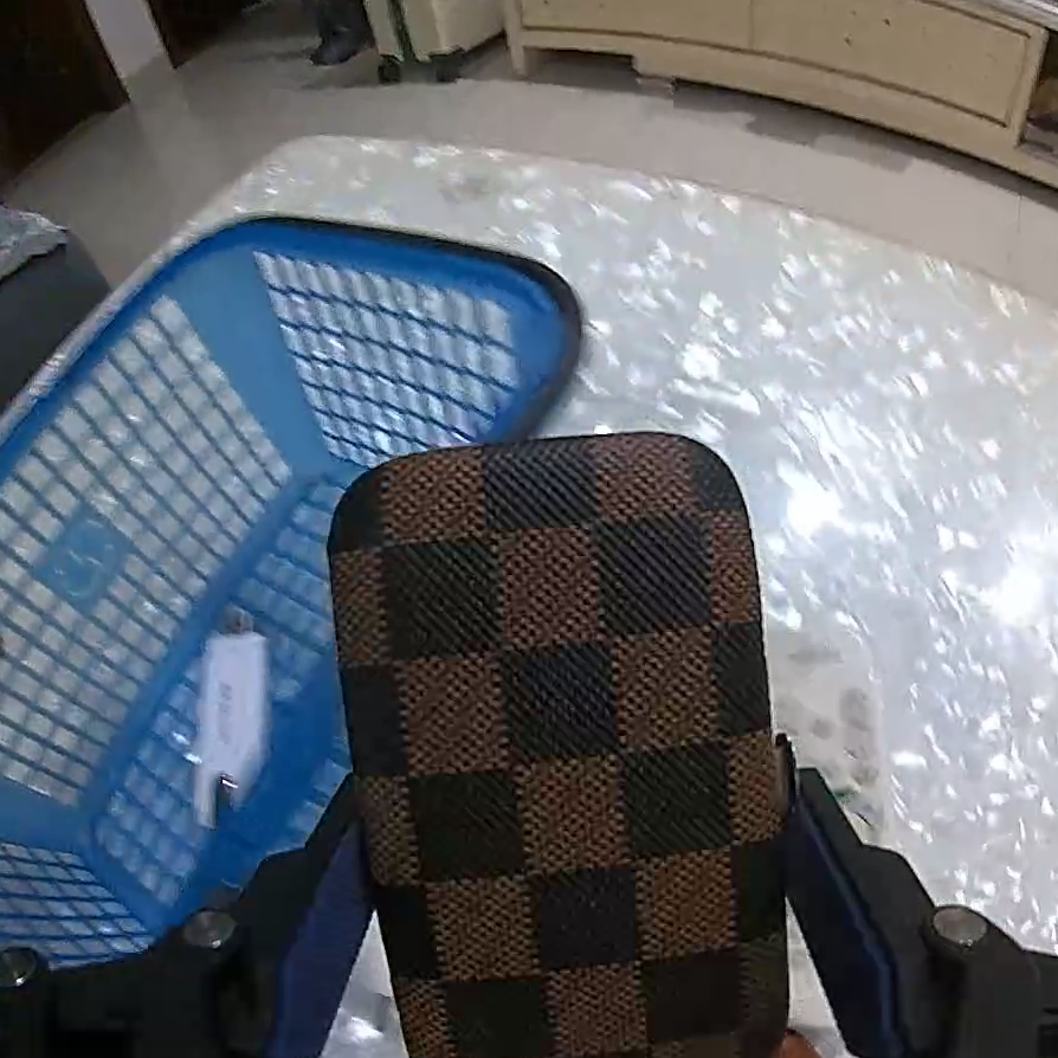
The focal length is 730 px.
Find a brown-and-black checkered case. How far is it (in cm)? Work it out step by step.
Pixel: (549, 614)
Edge pixels: (360, 800), (774, 757)
Apparent size = √((774 - 360)² + (800 - 757)²) = 416 px
Actual size ≈ 5.8 cm
Distance from the camera = focal length · actual size / apparent size = 730 · 5.8 / 416 = 10.2 cm
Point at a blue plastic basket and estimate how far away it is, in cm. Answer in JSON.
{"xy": [167, 486], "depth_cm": 25.8}
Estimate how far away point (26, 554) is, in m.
0.21
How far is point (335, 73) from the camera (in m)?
1.63
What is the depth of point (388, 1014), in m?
0.23
